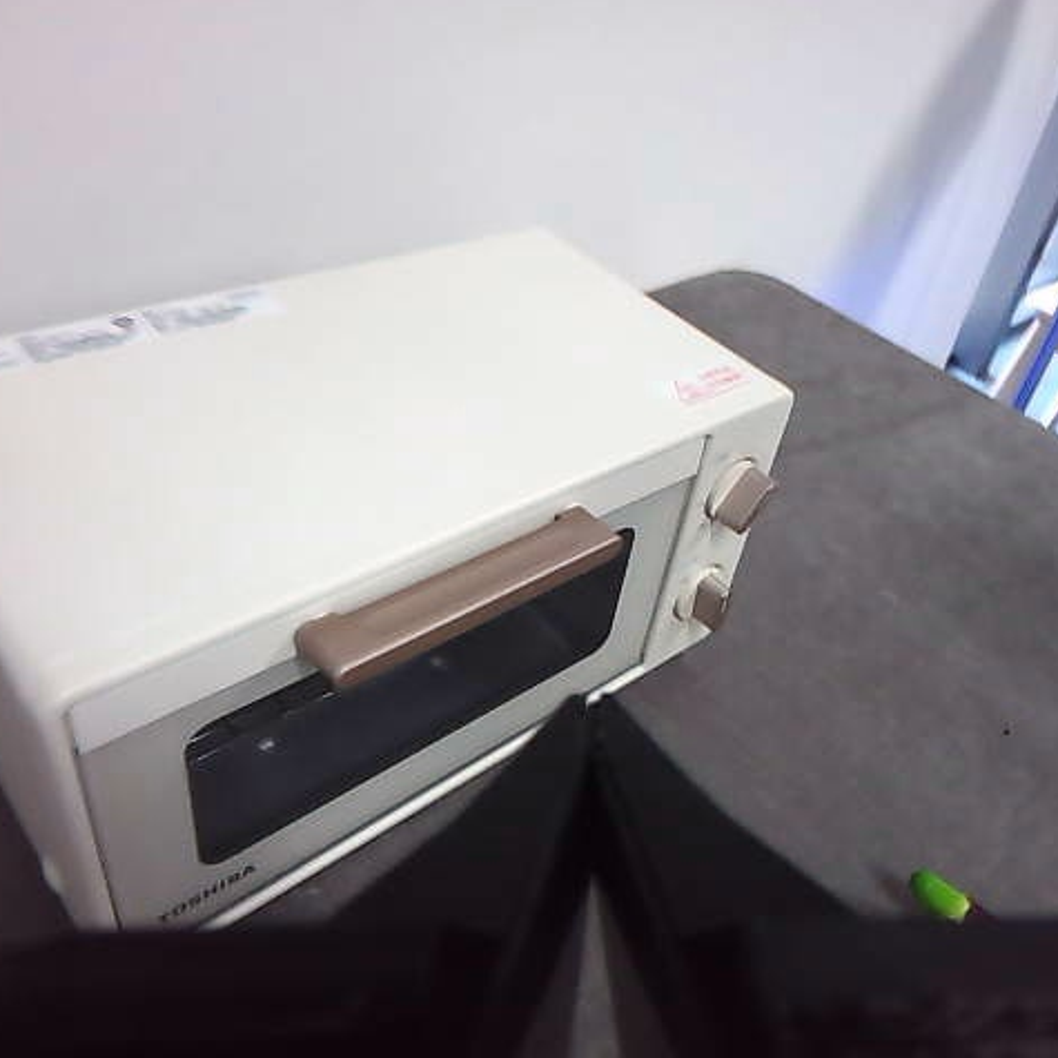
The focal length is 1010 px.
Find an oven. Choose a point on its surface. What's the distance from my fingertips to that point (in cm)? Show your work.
Where the fingertips would meet: pixel (597, 767), depth: about 12.3 cm
Oven: pixel (326, 468), depth: about 40.2 cm
Ahead = object depth - fingertip depth = 40.2 - 12.3 = 27.9 cm
Right of the fingertips: about -10.6 cm
Down from the fingertips: about -5.2 cm
Straight-line distance = sqrt(ahead^2 + right^2 + down^2) = sqrt(27.9^2 + (-10.6)^2 + (-5.2)^2) = 30.3 cm
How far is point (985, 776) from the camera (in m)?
0.602
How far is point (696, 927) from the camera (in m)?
0.073
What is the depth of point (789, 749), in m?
0.594
